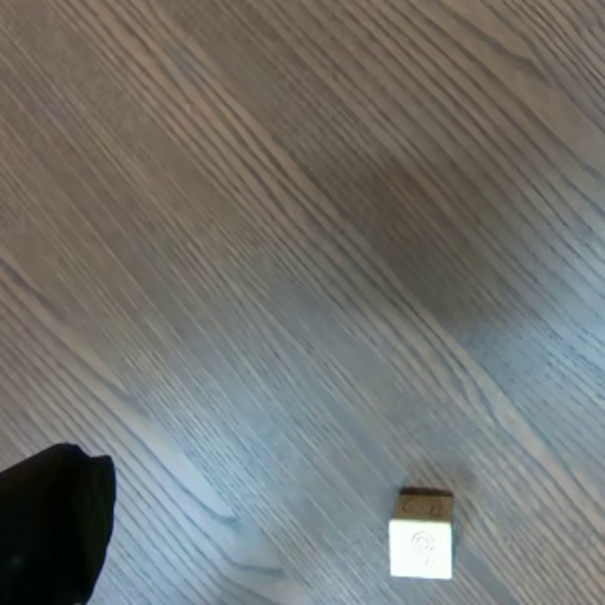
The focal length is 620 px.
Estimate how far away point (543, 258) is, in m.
0.308
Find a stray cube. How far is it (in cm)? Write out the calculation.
Position in the image: (420, 526)
Endpoints: (389, 535), (450, 535)
Size in pixels = 450 − 389 = 61 px
Real size ≈ 3.0 cm
Distance = focal length × real size ÷ size in pixels = 620 × 3.0 ÷ 61 = 30.5 cm
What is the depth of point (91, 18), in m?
0.333
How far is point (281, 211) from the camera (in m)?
0.326
